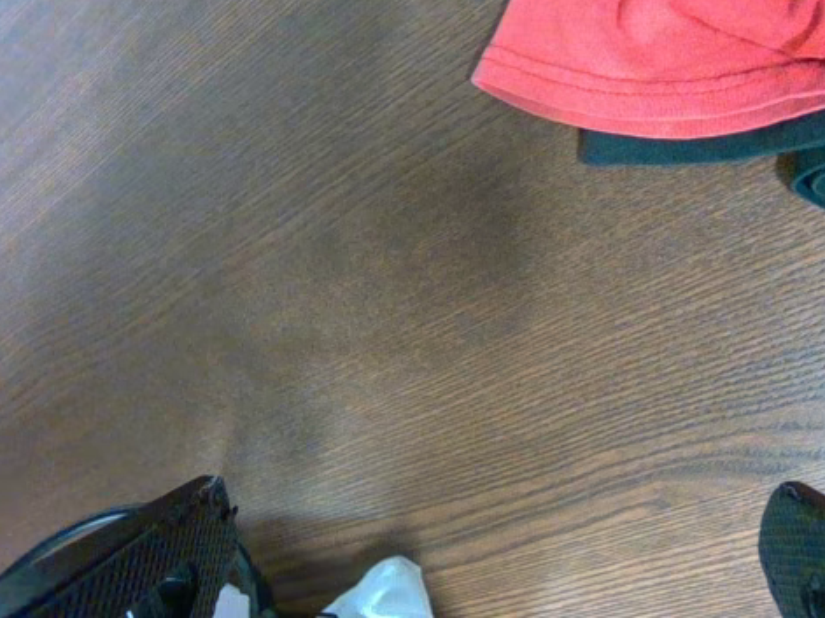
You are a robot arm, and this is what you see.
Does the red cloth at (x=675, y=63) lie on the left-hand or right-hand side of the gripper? right
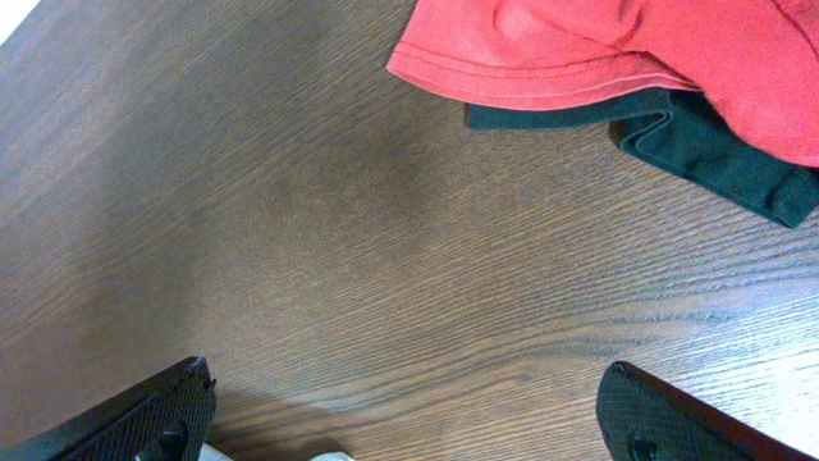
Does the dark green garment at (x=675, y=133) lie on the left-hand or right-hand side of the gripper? right
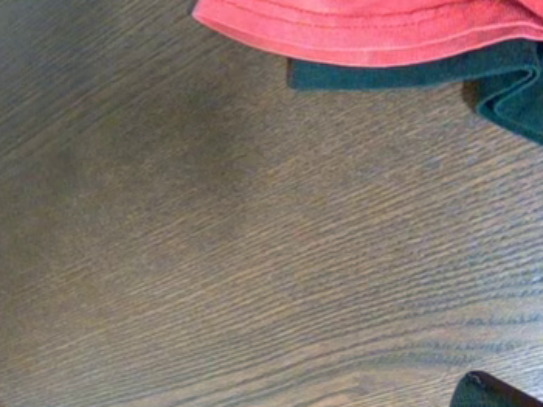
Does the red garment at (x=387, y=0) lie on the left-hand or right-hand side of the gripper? right
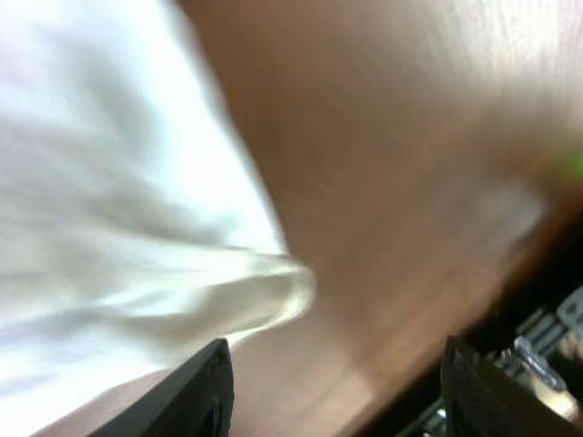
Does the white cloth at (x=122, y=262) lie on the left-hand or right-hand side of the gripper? left
